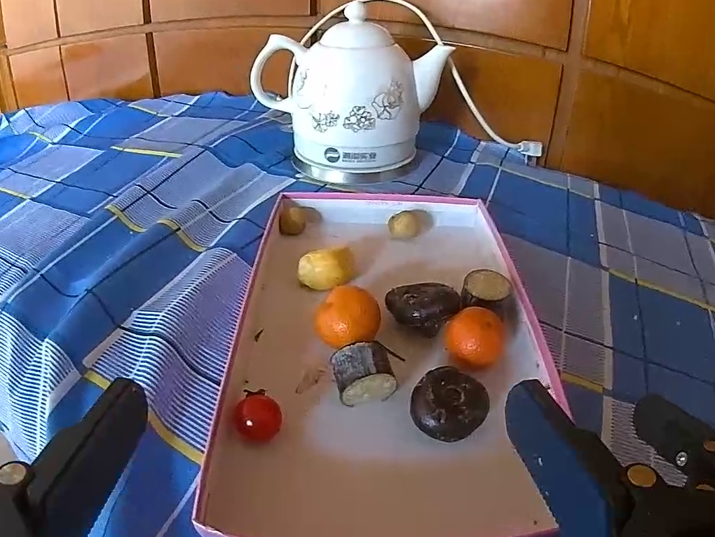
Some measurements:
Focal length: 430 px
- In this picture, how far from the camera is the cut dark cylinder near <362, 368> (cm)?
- 23.1 cm.
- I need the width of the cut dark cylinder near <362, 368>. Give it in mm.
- 32 mm.
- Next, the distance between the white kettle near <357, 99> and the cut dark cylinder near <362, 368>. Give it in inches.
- 11.9 in.
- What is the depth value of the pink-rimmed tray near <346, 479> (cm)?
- 20.6 cm.
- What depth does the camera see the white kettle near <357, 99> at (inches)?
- 17.0 in.
